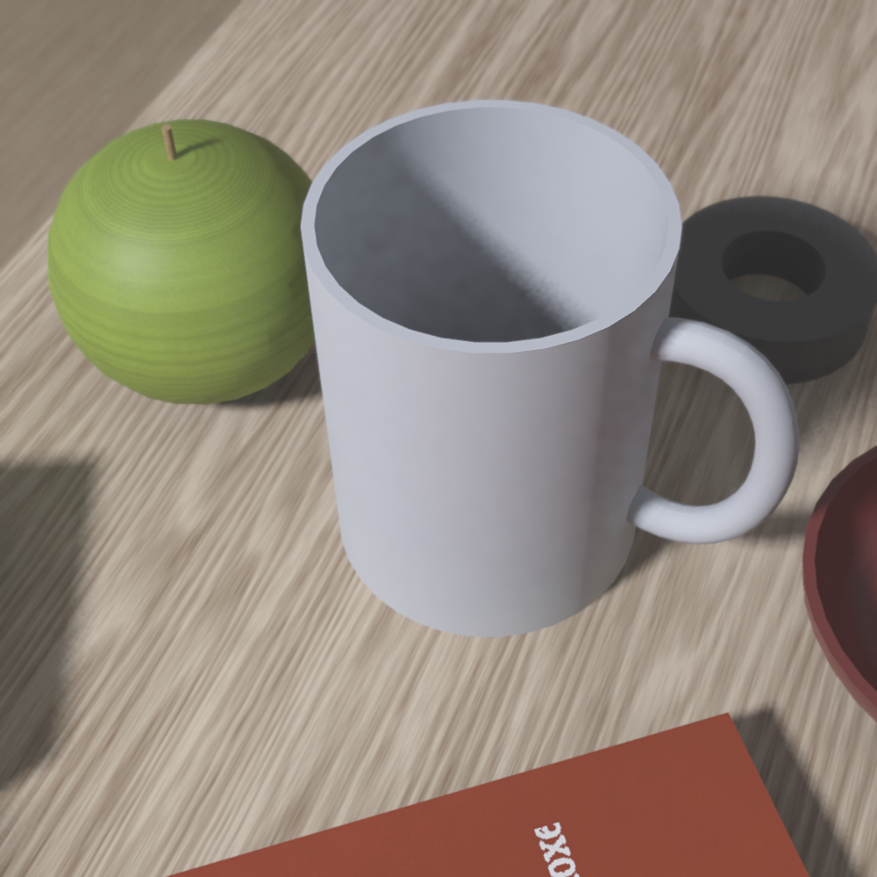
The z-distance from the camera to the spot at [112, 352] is 37.2cm.
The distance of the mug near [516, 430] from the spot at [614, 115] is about 24.3cm.
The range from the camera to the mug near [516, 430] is 29.4cm.
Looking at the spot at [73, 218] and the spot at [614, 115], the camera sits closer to the spot at [73, 218].
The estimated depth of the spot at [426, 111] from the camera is 32.6cm.
